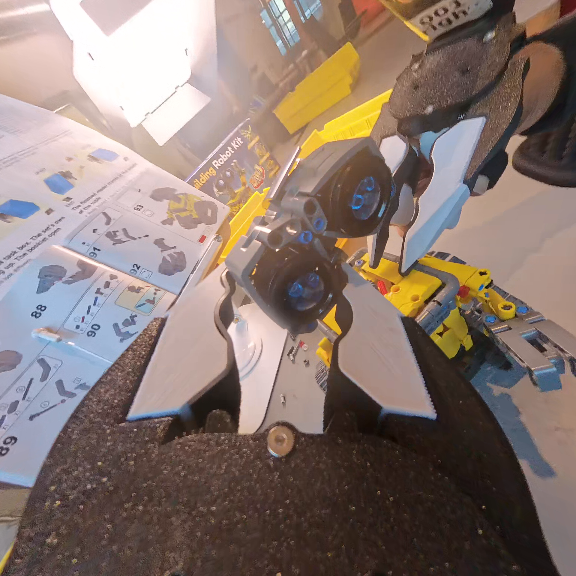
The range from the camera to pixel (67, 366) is 22 cm.
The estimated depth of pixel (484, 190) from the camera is 16 cm.
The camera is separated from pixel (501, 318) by 14 cm.
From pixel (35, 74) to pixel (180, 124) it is 328 cm.
